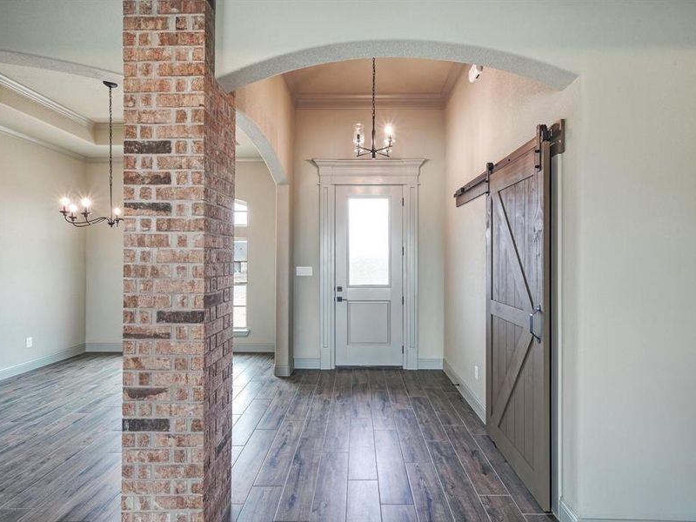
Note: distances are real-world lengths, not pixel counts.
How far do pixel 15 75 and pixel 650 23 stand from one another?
5060mm

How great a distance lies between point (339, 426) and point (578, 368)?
2.03 metres

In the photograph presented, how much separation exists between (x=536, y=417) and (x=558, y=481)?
0.33m

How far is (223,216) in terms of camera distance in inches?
87.9

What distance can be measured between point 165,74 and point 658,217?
253 centimetres

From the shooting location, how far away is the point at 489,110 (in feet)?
11.2

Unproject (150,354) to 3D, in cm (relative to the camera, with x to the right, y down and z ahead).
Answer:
(-95, 45, 197)

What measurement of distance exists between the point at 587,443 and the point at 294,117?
14.9 ft

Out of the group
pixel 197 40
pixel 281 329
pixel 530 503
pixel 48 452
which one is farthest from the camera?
pixel 281 329

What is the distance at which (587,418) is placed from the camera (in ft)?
6.58

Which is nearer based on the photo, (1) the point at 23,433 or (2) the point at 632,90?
(2) the point at 632,90

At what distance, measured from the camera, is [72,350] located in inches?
235

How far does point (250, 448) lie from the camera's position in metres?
3.01

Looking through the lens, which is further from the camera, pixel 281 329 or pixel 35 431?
pixel 281 329

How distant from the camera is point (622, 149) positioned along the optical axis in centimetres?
200

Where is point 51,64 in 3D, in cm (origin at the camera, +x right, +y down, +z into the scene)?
(-154, -102, 211)

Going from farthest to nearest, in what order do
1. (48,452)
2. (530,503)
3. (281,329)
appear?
(281,329) → (48,452) → (530,503)

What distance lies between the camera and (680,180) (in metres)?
2.00

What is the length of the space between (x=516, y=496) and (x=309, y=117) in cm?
452

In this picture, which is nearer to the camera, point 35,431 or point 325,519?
point 325,519

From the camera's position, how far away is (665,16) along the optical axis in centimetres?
202

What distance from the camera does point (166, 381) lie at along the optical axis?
6.43 feet

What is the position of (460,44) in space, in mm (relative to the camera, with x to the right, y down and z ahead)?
(566, -1086, 2027)
